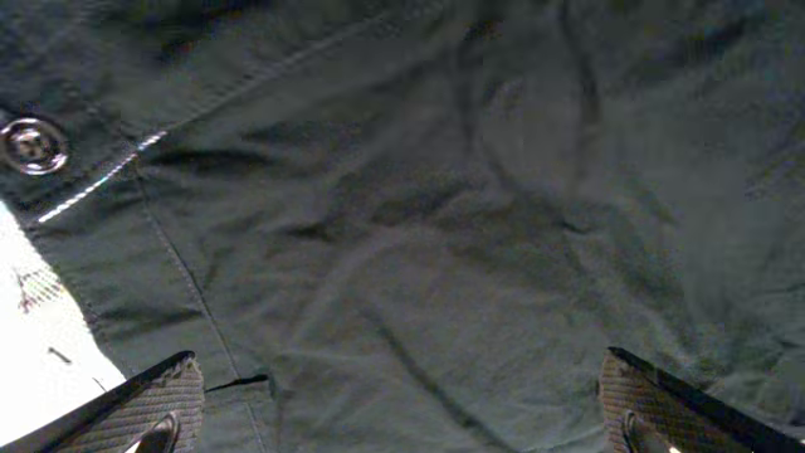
Operator: From the jaws, how far left or right is the dark cloth @ (462, 190)? I need it in cm.
Robot: right by 2.3
Operator: teleop check: sideways distance from claw to the metal snap button @ (32, 139)? I need it in cm.
Robot: left by 11.5
Operator: how far up or down should you move the gripper, in its own frame, to line up on the metal snap button @ (32, 139)? I need it in cm.
Robot: up by 4.2
Operator: need the TCP aimed at the dark cloth @ (462, 190), camera frame up or down?
Robot: up
Operator: remaining end effector advance to the metal snap button @ (32, 139)? I need it in cm. Just the number.
Robot: 5.4
